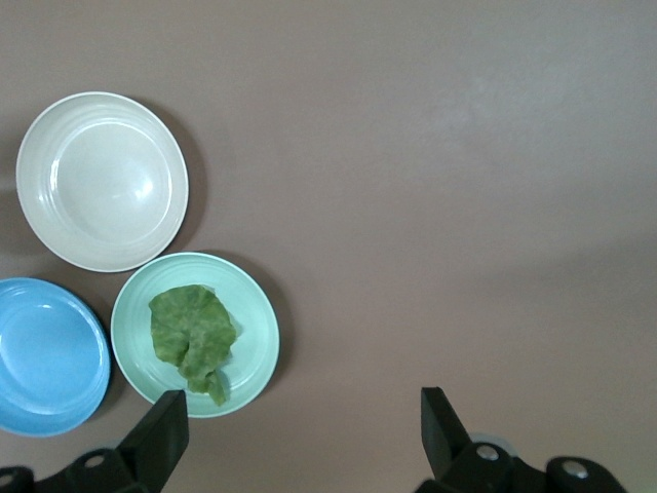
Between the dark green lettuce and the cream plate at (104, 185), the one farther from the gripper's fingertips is the cream plate.
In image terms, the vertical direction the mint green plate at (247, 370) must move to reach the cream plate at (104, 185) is up.
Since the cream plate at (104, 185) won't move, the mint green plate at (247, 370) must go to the left in the image to meet it.
